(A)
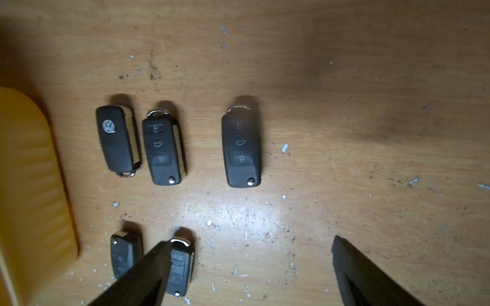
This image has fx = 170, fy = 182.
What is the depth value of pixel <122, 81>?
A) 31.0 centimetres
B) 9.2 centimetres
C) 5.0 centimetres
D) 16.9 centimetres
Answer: D
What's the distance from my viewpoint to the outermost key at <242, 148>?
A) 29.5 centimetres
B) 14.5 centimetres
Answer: B
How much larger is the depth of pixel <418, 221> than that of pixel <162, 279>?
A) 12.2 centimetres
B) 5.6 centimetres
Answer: B
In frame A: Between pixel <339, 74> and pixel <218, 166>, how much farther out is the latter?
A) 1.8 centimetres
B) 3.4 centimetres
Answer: B
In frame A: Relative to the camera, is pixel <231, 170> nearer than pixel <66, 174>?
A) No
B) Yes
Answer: B
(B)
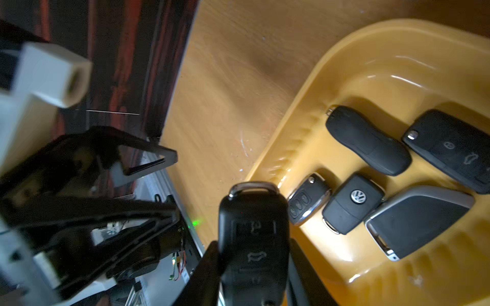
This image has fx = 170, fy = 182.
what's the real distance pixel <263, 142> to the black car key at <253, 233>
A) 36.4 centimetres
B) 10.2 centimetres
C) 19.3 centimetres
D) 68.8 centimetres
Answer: C
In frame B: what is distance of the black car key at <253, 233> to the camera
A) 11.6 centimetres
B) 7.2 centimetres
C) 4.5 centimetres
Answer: B
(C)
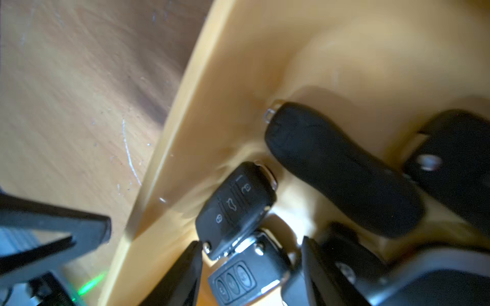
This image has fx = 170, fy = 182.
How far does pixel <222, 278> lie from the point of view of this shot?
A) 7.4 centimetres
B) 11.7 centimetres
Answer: B
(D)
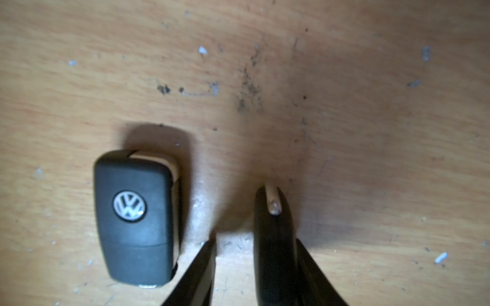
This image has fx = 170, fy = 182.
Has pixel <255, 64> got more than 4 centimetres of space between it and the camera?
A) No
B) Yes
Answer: B
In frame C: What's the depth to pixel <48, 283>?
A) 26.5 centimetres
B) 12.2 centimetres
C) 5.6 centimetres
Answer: A
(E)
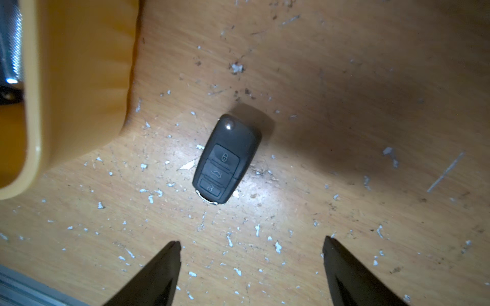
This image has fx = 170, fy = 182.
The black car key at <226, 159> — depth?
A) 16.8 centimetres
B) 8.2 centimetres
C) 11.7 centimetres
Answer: C
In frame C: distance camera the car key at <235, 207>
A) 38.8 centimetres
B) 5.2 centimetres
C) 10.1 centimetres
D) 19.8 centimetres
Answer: C
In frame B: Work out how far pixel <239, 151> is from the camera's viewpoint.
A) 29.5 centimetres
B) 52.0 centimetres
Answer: A
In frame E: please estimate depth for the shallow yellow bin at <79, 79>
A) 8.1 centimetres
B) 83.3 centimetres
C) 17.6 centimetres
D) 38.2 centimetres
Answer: A
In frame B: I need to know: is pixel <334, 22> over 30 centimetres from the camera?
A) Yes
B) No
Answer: B
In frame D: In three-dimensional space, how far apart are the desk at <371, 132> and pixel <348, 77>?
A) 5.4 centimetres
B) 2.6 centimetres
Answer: B
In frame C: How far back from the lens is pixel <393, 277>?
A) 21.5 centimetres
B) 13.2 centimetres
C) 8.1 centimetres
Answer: C
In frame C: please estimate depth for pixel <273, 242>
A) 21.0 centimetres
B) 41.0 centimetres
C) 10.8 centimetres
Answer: C
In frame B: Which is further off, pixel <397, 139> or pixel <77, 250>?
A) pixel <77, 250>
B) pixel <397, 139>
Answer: B
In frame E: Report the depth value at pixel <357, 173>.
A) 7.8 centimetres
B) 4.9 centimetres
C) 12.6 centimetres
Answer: C
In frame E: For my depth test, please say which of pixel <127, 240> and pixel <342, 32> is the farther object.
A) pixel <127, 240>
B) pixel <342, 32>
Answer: A
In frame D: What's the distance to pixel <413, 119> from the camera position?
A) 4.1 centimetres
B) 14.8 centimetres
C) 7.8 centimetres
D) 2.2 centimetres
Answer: C
